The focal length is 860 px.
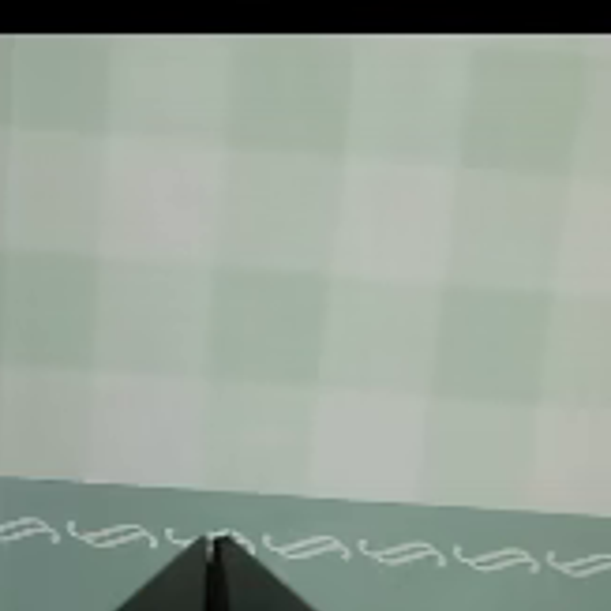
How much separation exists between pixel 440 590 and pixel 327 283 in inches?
5.04

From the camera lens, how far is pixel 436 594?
13.11 inches

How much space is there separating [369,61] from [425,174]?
0.04 m

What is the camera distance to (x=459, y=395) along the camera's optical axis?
1.074 ft

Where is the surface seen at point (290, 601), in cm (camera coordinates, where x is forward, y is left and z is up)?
(15.1, 0.2, -5.3)

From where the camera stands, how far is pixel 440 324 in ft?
1.06

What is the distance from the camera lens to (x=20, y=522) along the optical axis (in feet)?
0.99

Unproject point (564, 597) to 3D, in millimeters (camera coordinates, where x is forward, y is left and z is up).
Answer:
(342, -101, -115)

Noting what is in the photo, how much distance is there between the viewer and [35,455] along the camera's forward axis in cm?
30.2

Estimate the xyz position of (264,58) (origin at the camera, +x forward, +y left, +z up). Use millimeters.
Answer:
(304, 15, 84)

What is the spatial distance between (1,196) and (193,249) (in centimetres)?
6.9

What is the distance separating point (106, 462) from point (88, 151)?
11.1 centimetres

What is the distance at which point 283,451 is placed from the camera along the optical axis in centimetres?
31.8

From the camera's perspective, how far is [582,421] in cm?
33.7

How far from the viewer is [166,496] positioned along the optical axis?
312 millimetres

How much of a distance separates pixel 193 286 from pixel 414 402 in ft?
0.30

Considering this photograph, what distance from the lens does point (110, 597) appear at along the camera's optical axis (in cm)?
31.1

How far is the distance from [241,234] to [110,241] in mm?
46
